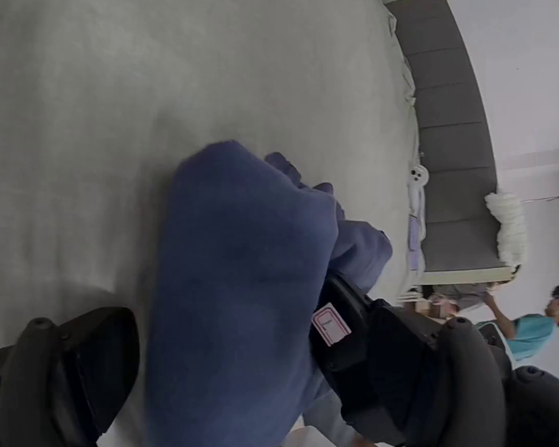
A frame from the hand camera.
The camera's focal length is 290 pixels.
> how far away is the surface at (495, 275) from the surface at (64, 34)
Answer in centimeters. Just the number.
110
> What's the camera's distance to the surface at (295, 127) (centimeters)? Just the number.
21
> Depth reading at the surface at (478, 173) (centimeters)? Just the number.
81
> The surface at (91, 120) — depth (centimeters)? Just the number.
8
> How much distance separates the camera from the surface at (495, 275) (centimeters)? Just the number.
80
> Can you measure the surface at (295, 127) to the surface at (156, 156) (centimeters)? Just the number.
13
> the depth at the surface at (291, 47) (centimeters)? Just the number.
21
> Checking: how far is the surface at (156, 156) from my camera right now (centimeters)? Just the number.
10
